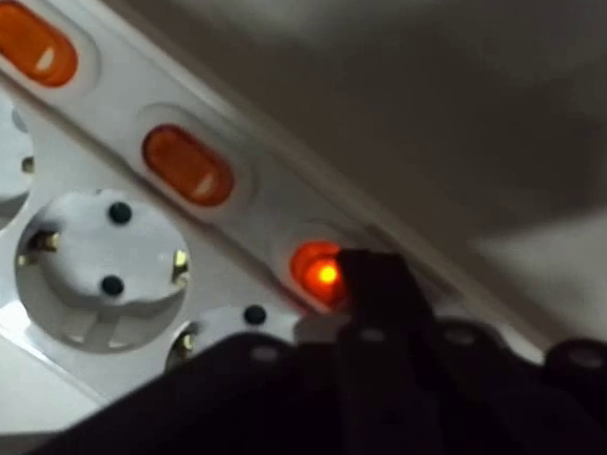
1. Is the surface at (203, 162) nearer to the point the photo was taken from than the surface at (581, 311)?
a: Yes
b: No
a: Yes
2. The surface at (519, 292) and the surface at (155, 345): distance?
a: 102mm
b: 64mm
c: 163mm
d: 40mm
a: 102mm
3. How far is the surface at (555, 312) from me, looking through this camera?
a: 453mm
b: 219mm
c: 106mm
b: 219mm
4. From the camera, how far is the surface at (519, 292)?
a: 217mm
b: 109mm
a: 217mm
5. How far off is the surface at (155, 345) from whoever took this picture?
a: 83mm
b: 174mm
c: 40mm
b: 174mm
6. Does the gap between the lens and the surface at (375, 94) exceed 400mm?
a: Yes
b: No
b: No
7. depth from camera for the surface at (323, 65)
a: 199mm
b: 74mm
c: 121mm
a: 199mm
